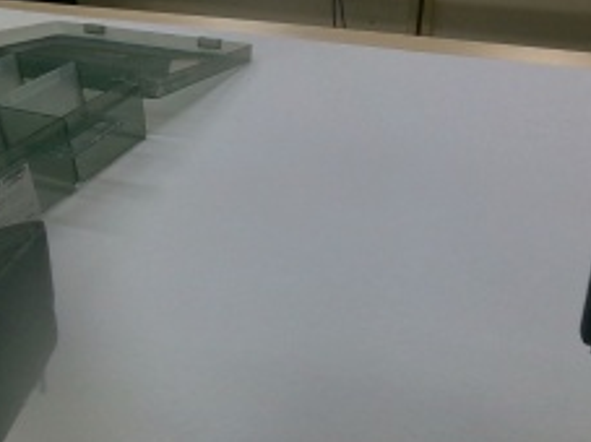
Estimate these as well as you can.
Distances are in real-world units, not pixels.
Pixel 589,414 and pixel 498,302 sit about 5.1 centimeters from each other.
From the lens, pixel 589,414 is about 18.1 centimeters away.
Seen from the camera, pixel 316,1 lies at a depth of 155.1 centimeters.
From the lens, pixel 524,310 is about 21.7 centimeters away.
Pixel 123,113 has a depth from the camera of 30.4 centimeters.
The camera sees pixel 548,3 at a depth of 142.3 centimeters.
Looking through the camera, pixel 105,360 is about 19.7 centimeters away.
